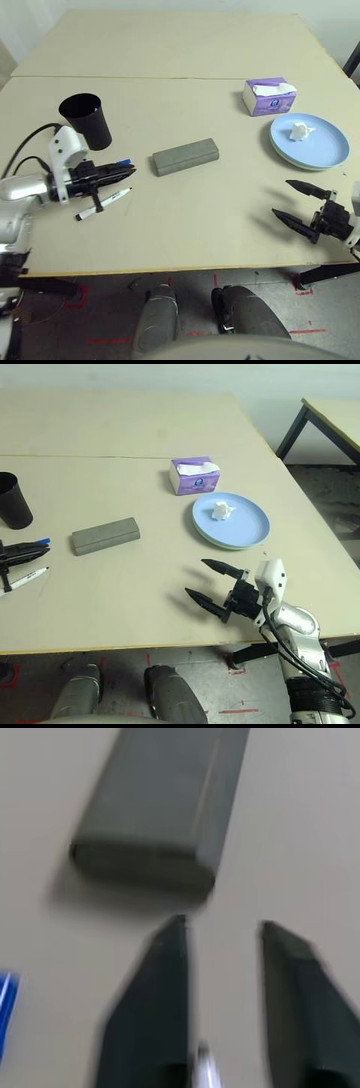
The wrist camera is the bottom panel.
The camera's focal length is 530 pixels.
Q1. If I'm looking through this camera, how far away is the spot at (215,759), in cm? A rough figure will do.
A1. 23 centimetres.

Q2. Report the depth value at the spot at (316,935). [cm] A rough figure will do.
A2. 21 centimetres.

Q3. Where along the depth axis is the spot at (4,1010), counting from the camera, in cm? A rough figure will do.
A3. 19 centimetres.

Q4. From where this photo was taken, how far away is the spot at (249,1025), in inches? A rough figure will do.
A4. 7 inches.

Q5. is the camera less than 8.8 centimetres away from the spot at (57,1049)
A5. Nope.

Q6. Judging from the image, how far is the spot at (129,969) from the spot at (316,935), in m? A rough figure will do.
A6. 0.08 metres.

